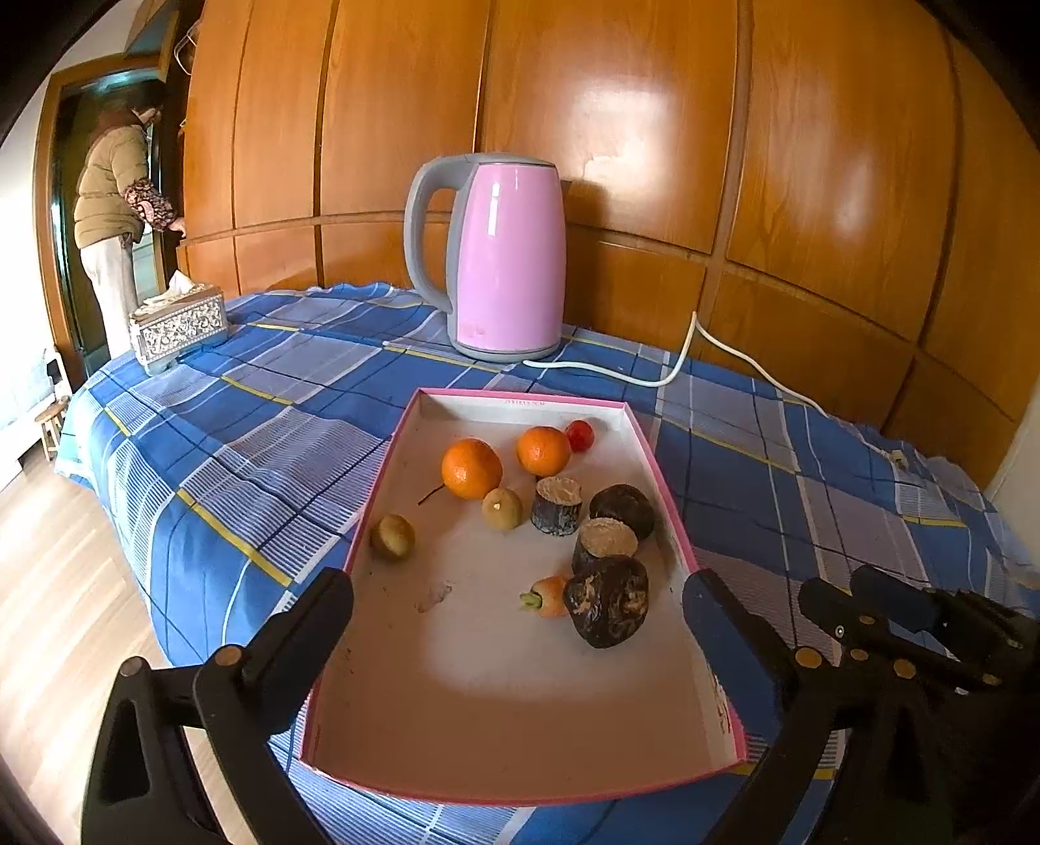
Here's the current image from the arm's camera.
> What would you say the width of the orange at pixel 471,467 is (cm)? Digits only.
3.8
